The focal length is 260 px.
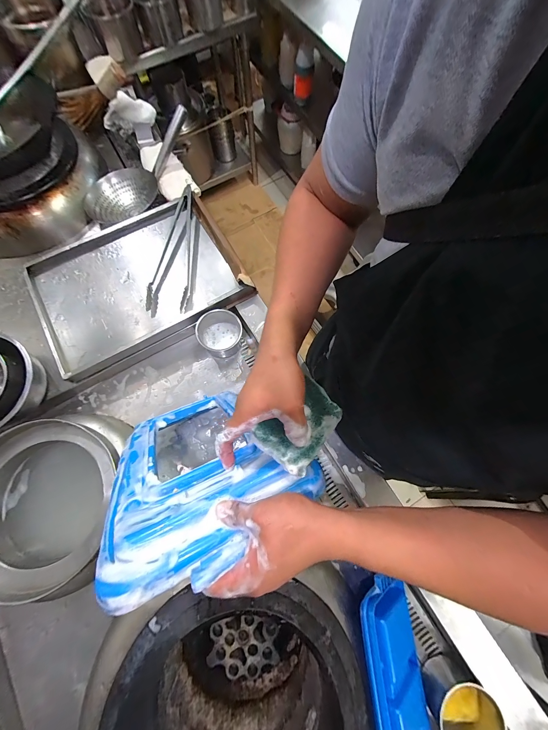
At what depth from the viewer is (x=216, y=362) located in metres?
0.76

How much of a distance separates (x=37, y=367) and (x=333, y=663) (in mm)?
898

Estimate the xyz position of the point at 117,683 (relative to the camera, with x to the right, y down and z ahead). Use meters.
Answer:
(-0.260, 0.532, 0.439)

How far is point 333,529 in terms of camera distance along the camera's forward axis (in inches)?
10.21

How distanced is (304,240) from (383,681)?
78.1 centimetres

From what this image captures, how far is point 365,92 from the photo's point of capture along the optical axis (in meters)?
0.20

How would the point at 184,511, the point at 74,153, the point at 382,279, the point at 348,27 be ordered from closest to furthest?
the point at 382,279 < the point at 184,511 < the point at 74,153 < the point at 348,27

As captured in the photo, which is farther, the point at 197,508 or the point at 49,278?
the point at 49,278

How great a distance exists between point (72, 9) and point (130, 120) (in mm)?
361

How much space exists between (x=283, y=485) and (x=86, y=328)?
694 mm

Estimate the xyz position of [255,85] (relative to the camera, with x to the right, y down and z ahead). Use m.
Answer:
(-0.123, -1.873, 1.760)

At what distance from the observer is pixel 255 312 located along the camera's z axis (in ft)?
2.43

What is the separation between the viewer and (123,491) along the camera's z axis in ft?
1.20

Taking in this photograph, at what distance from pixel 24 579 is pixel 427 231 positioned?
833mm

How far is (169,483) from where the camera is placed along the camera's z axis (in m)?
0.34

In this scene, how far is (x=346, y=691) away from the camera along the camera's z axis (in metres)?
0.46

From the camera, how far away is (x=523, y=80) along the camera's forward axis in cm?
12.6

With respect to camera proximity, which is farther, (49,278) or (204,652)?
(49,278)

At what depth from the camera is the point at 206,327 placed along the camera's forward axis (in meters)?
0.76

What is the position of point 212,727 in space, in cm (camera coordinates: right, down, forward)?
(-13.9, 82.1, 59.7)

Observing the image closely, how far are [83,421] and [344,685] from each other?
0.72m

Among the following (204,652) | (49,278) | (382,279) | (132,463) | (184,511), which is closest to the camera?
(382,279)

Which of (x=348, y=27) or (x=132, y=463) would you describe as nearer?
(x=132, y=463)
